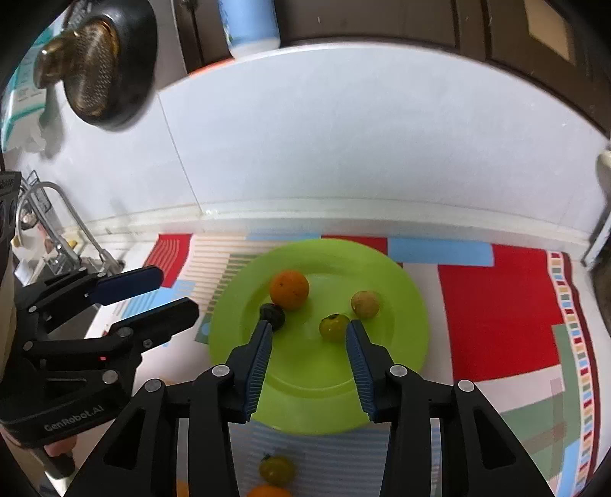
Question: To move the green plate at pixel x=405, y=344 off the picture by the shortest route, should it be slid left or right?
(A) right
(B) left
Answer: (A)

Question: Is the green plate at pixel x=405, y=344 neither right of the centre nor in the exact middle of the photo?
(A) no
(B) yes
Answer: (A)

